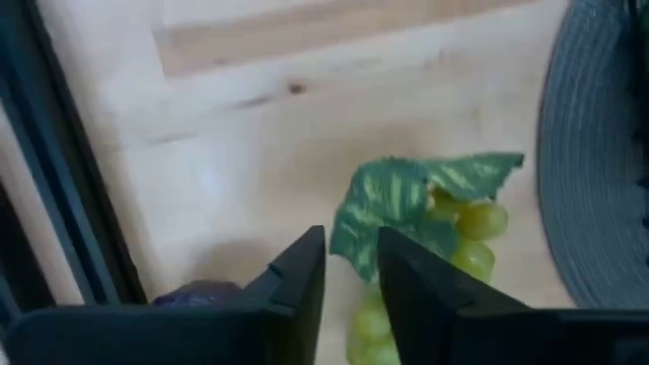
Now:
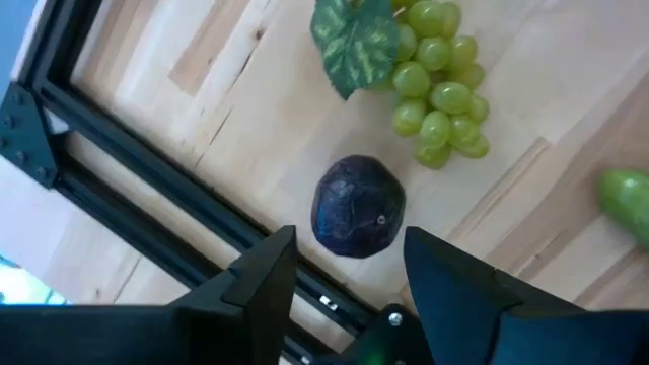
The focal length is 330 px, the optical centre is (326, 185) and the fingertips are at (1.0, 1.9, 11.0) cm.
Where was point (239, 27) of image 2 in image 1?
[280, 64]
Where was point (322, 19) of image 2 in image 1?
[380, 180]
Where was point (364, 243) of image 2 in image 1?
out of view
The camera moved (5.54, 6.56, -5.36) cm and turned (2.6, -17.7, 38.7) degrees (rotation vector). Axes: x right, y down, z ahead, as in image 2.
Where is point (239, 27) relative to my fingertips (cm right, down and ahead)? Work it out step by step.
Match in image 1: (280, 64)
Lens distortion: small
With the camera's turn undone = (280, 64) rotated by (-2.6, 17.7, -38.7) degrees = (317, 103)
Shift in x = 317 − 239 = 78 px
Pixels from centre = 317 − 326 = -9 px
Depth = (focal length × move right − pixels from centre × move ahead) ÷ shift = (330 × 5.54 − (-9) × (-5.36)) ÷ 78 = (1828.2 − 48.24) ÷ 78 = 1779.96 ÷ 78 = 22.8 cm
Right of the camera = (x − centre x) × depth ÷ focal length = (239 − 326) × 22.8 ÷ 330 = -6.0 cm
Down from the camera = (y − centre y) × depth ÷ focal length = (27 − 185) × 22.8 ÷ 330 = -10.9 cm
Offset = (right, down, depth) − fingertips = (-6.0, -10.9, 22.8) − (1.0, 1.9, 11.0) = (-7.0, -12.8, 11.8) cm
Between the fingers? no
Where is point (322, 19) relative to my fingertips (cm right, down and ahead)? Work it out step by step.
Match in image 1: (380, 180)
Lens distortion: small
With the camera's turn undone = (380, 180) rotated by (-2.6, 17.7, -38.7) degrees = (473, 123)
Shift in x = 473 − 322 = 151 px
Pixels from centre = 473 − 326 = 147 px
Depth = (focal length × move right − pixels from centre × move ahead) ÷ shift = (330 × 5.54 − 147 × (-5.36)) ÷ 151 = (1828.2 − (-787.92)) ÷ 151 = 2616.12 ÷ 151 = 17.3 cm
Right of the camera = (x − centre x) × depth ÷ focal length = (322 − 326) × 17.3 ÷ 330 = -0.2 cm
Down from the camera = (y − centre y) × depth ÷ focal length = (19 − 185) × 17.3 ÷ 330 = -8.7 cm
Offset = (right, down, depth) − fingertips = (-0.2, -8.7, 17.3) − (1.0, 1.9, 11.0) = (-1.2, -10.6, 6.3) cm
Between the fingers? no
